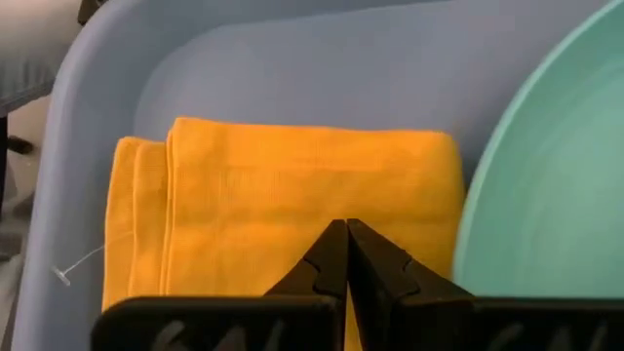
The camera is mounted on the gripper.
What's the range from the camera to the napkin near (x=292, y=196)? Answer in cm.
10.7 cm.
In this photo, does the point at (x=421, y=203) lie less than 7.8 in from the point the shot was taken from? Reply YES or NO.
YES.
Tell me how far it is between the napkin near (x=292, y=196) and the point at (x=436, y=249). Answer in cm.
5.0 cm.
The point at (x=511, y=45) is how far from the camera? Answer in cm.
13.0 cm.
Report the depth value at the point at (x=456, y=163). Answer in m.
0.109 m.
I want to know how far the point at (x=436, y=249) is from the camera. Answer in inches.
4.1 in.
